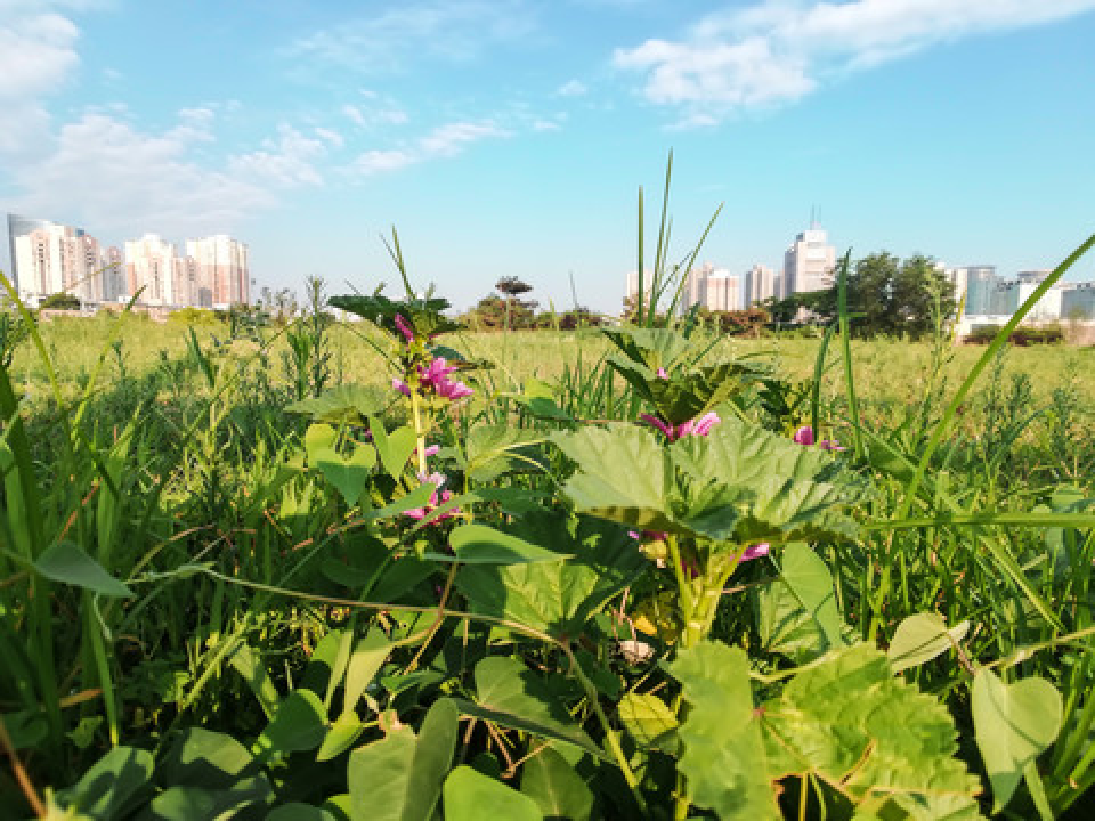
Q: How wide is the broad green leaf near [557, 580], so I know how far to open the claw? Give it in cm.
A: about 7.6 centimeters
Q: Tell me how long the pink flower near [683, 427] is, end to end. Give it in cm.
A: about 4.0 centimeters
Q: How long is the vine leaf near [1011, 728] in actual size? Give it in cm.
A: about 4.9 centimeters
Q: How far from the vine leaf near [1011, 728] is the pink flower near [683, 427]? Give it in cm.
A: about 17.8 centimeters
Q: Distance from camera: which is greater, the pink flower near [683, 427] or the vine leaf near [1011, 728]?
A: the pink flower
